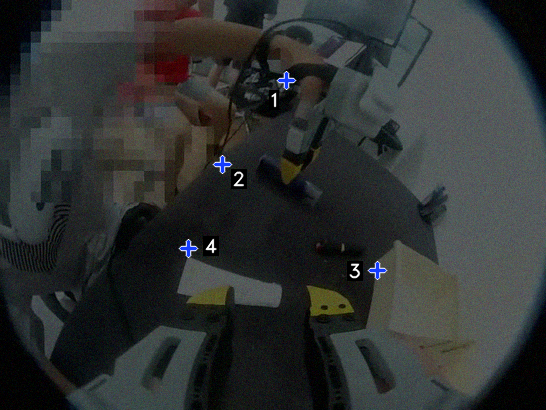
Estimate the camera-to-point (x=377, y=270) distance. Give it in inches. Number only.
9.0

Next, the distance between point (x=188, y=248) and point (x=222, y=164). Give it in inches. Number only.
6.4

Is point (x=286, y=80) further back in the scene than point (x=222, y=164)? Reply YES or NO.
NO

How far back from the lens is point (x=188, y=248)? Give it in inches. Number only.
8.0

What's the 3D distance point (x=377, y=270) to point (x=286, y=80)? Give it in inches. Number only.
11.7

